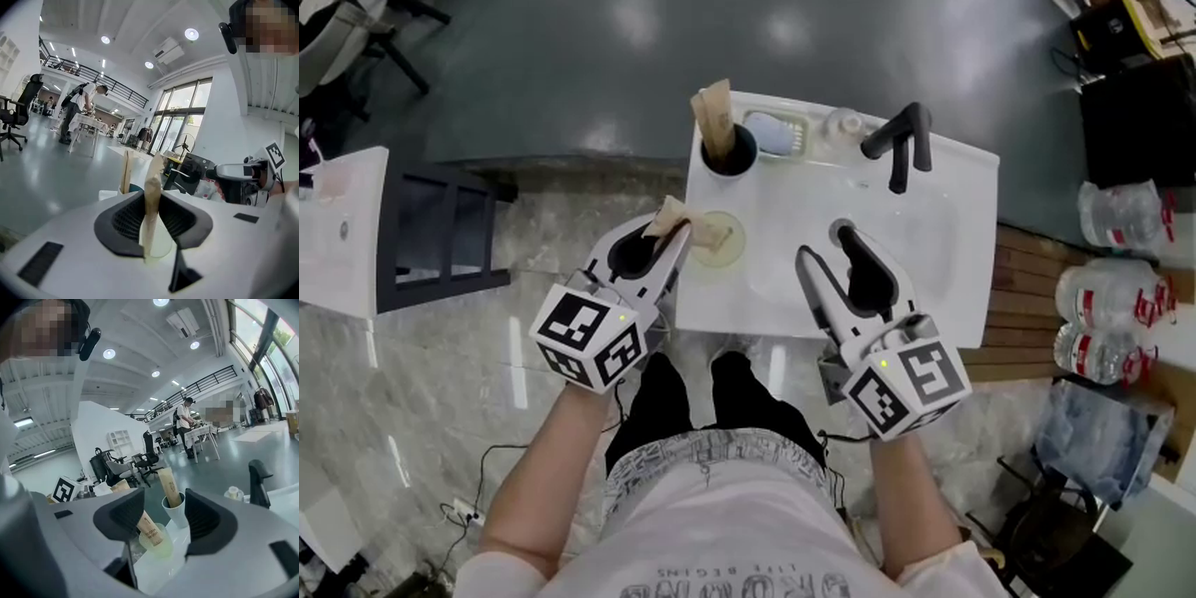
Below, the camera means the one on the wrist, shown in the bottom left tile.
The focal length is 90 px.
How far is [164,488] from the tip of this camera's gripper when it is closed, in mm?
198

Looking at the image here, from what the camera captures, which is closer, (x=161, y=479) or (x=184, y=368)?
(x=161, y=479)

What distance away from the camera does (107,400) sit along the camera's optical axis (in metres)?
7.007

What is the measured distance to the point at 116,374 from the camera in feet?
15.507

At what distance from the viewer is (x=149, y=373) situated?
5336mm

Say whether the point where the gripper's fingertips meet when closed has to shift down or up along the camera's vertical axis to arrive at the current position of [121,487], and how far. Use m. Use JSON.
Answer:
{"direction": "down", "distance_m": 0.048}

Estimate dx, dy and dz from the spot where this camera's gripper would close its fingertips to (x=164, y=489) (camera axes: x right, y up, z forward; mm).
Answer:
(37, -88, 176)

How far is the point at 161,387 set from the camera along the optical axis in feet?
19.312

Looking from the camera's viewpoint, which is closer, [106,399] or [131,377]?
[131,377]

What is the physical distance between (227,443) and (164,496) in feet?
7.703

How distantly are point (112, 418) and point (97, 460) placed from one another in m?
2.575

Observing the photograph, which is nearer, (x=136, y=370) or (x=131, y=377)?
(x=136, y=370)

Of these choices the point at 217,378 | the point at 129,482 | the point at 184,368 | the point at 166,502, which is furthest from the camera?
the point at 184,368

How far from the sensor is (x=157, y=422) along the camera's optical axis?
6.723 m

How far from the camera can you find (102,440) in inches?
134.94

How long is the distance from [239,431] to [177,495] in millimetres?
4434

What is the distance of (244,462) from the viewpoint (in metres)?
0.870

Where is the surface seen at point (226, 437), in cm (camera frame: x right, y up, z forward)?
(315.9, 46.8, 278.2)

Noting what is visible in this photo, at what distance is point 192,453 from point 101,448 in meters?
3.249

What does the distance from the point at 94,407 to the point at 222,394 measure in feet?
22.521

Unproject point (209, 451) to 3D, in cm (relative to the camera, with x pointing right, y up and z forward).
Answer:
(166.0, -9.8, 211.4)

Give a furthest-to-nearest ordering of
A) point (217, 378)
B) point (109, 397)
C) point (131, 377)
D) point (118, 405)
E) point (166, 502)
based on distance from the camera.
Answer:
point (118, 405) > point (109, 397) > point (131, 377) > point (217, 378) > point (166, 502)

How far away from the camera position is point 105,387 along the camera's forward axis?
5408mm

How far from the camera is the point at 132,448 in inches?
169.48

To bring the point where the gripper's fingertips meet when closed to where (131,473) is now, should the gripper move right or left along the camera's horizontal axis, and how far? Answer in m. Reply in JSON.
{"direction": "left", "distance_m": 0.319}

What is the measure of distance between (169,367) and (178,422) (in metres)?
5.473

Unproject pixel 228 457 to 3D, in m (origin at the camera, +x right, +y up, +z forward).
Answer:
(1.479, -0.194, 1.264)
